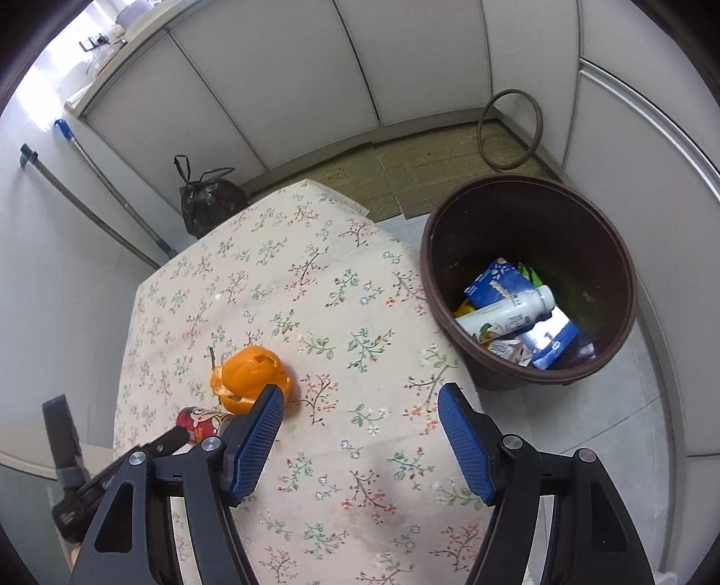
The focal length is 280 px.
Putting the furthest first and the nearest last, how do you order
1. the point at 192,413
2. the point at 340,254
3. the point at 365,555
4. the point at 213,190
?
the point at 213,190
the point at 340,254
the point at 192,413
the point at 365,555

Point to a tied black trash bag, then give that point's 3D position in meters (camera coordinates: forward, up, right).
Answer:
(209, 200), at (0.670, 0.336, -0.443)

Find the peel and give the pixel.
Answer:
(250, 371)

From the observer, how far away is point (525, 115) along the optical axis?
523 millimetres

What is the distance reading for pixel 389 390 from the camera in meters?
0.262

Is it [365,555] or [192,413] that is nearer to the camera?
[365,555]

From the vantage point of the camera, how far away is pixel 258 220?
1.405 feet

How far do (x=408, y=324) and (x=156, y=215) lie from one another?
96.1 centimetres

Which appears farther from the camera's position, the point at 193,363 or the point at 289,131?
the point at 289,131

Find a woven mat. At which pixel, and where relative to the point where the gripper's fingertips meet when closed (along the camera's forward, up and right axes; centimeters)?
(405, 176), offset (59.4, 44.1, 12.4)

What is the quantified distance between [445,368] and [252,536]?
0.298 meters

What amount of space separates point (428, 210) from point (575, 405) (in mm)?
562

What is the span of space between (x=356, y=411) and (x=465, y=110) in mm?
952

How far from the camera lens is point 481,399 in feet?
1.501

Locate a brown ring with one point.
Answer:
(511, 131)

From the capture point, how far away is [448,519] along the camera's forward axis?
0.196 meters

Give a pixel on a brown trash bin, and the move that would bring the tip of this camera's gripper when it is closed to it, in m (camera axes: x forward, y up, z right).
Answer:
[531, 279], offset (0.267, 0.097, 0.280)

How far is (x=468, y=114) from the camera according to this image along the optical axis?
704 millimetres

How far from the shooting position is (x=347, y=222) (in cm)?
36.1

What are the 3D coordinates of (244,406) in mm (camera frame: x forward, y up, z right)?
(254, -91, -120)

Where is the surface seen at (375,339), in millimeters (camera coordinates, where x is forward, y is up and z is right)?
(287, -24, 14)

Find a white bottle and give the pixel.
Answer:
(506, 315)

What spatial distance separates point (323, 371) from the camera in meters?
0.290
